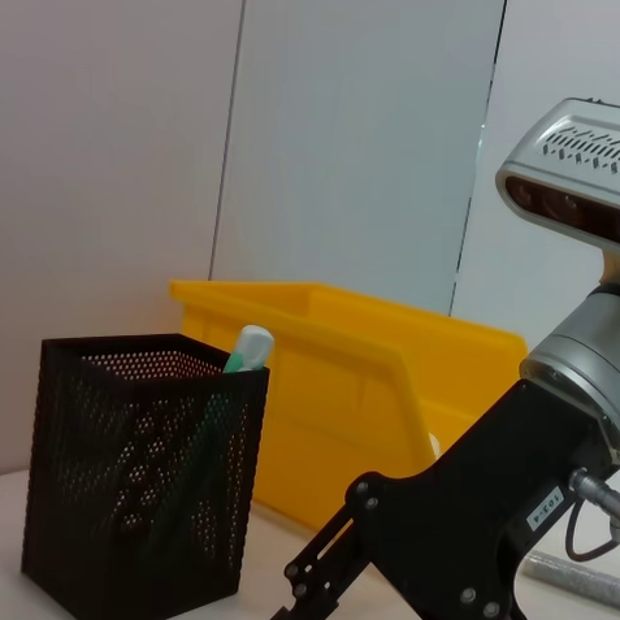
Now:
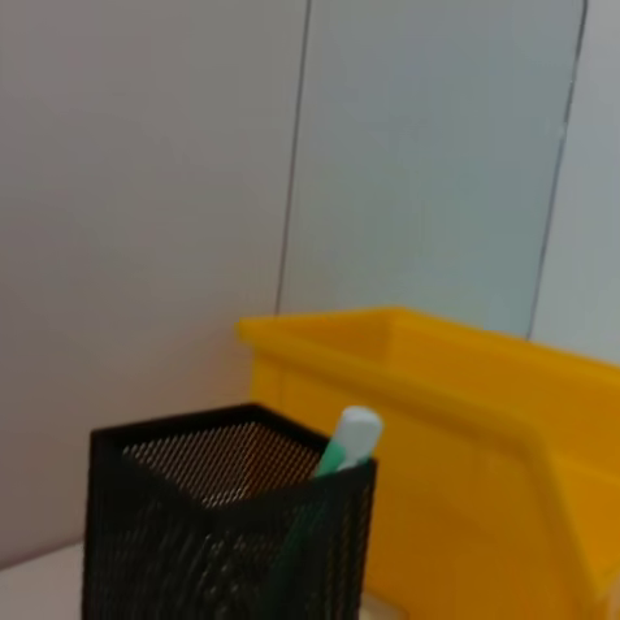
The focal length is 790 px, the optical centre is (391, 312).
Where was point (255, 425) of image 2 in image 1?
[177, 353]
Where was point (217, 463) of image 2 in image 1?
[145, 378]
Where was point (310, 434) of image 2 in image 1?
[218, 352]
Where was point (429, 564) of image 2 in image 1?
[322, 474]
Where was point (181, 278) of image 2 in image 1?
[122, 245]
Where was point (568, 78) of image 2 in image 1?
[482, 94]
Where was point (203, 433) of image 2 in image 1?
[134, 353]
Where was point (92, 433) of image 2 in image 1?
[43, 342]
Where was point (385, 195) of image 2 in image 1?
[308, 186]
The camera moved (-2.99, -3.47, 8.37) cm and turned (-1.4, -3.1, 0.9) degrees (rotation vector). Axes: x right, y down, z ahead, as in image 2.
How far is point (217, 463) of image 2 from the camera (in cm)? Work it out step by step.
In image 1: (145, 378)
Lens distortion: small
Corrected for the turn = (145, 378) rotated by (1.4, 3.1, -0.9) degrees = (192, 361)
Shift in y = 361 − 463 = -102 px
Pixels from centre = 361 − 312 = 49 px
Depth = (focal length × move down − pixels from centre × move ahead) ÷ shift = (790 × (-3.47) − 49 × 8.37) ÷ (-102) = (-2741.3 − 410.13) ÷ (-102) = -3151.43 ÷ (-102) = 30.9 cm
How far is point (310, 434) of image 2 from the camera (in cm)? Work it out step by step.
In image 1: (218, 352)
Lens distortion: small
Corrected for the turn = (218, 352) rotated by (1.4, 3.1, -0.9) degrees = (263, 335)
Shift in y = 335 − 434 = -99 px
Pixels from centre = 335 − 312 = 23 px
Depth = (focal length × move down − pixels from centre × move ahead) ÷ shift = (790 × (-3.47) − 23 × 8.37) ÷ (-99) = (-2741.3 − 192.51) ÷ (-99) = -2933.81 ÷ (-99) = 29.6 cm
